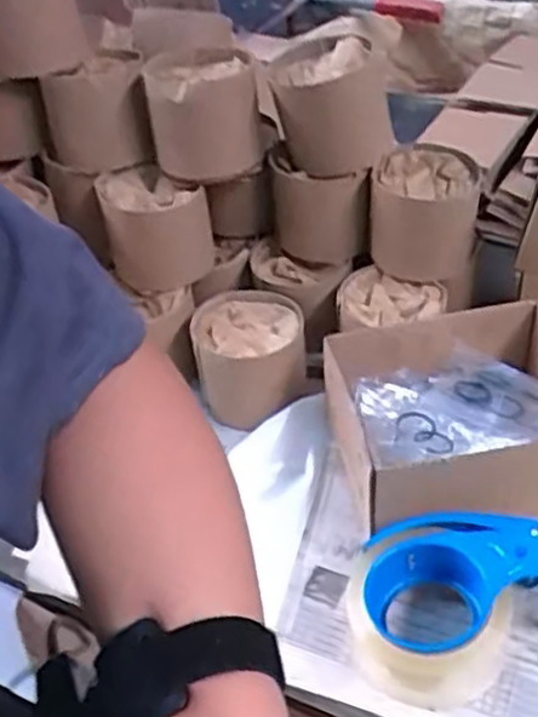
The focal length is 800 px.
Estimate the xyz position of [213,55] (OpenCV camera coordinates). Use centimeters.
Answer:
(-4.8, -26.8, 72.3)

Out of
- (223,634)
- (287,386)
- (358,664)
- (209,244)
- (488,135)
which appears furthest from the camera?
(488,135)

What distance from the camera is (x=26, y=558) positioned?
60.8 cm

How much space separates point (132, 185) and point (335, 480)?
0.31 m

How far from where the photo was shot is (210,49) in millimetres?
732

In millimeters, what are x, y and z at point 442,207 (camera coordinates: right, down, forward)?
(142, -123, 650)

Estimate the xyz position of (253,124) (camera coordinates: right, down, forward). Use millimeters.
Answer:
(-12, -192, 666)

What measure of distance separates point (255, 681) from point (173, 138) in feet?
1.69

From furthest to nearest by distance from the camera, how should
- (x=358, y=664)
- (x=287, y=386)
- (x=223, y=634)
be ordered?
(x=287, y=386), (x=358, y=664), (x=223, y=634)

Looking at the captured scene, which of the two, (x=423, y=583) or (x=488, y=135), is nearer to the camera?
(x=423, y=583)

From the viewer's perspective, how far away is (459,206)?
65.2 cm

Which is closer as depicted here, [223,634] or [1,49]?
[223,634]

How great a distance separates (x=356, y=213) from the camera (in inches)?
27.77

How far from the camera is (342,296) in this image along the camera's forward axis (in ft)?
2.26

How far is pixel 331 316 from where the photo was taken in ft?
2.30

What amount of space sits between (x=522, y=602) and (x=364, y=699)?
0.412 feet

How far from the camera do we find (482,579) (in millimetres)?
505

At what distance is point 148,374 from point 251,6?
1.26 m

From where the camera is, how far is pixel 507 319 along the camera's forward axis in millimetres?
616

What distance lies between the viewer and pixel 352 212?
0.70m

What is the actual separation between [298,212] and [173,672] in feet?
1.67

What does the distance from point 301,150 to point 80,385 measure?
0.44m

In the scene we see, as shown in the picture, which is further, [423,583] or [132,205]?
[132,205]
